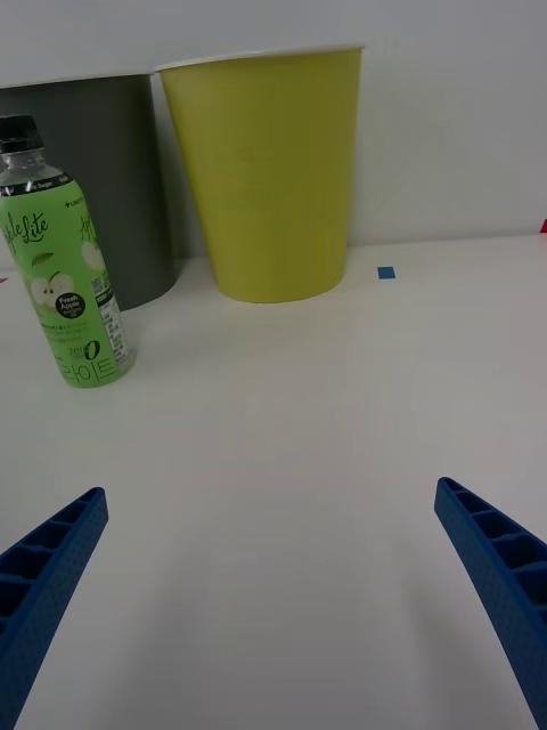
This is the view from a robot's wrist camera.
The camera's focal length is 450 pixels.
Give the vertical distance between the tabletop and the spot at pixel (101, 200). 0.126 m
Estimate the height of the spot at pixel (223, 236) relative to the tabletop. 0.076 m
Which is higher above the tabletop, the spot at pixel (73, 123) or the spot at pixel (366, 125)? the spot at pixel (73, 123)
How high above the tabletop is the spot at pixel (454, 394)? 0.000 m
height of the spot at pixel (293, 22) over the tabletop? 0.264 m
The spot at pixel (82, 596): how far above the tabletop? 0.000 m
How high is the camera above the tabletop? 0.214 m
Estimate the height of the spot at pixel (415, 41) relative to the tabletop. 0.234 m
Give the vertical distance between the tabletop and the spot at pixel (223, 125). 0.182 m
